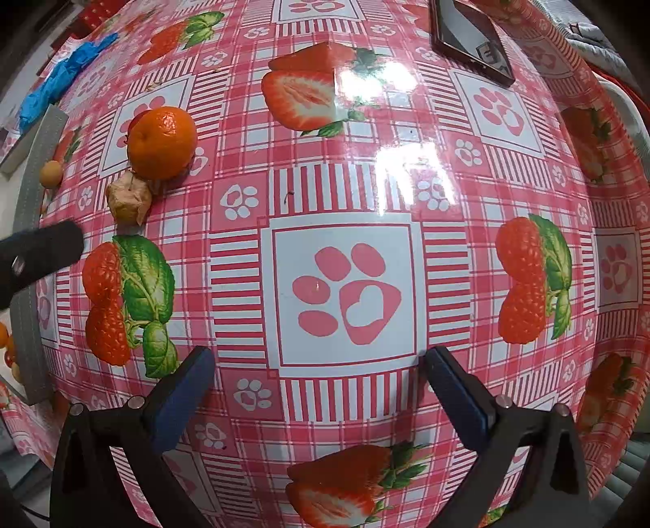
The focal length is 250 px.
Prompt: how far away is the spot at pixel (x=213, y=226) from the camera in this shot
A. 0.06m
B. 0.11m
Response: B

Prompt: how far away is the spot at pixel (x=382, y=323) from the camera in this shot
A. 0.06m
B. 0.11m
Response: B

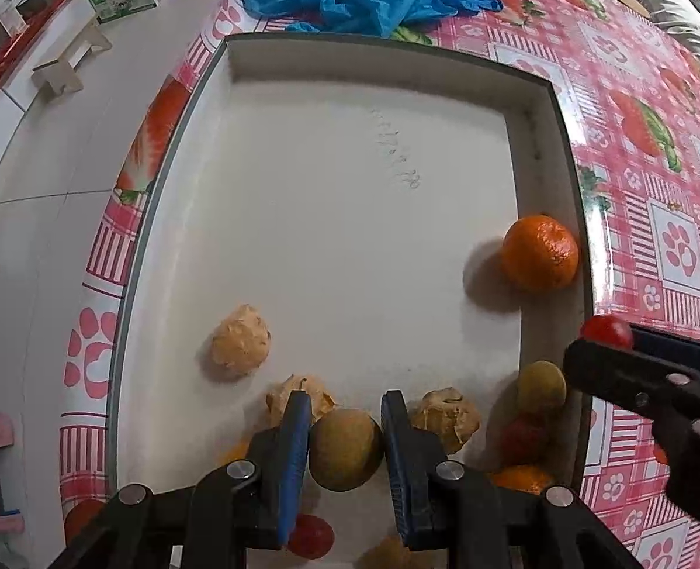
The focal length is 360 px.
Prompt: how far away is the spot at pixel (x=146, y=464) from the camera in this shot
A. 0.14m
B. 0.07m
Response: A

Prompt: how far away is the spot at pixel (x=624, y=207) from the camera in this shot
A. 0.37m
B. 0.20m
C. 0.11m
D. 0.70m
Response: B

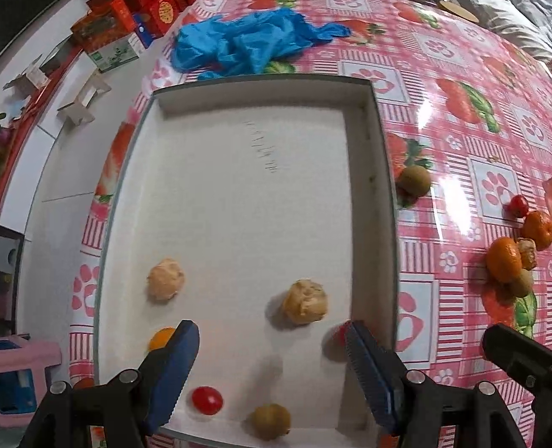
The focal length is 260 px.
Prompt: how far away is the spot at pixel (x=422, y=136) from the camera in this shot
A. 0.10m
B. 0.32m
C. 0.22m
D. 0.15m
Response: C

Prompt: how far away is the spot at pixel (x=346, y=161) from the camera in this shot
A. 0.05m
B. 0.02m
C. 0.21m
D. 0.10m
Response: C

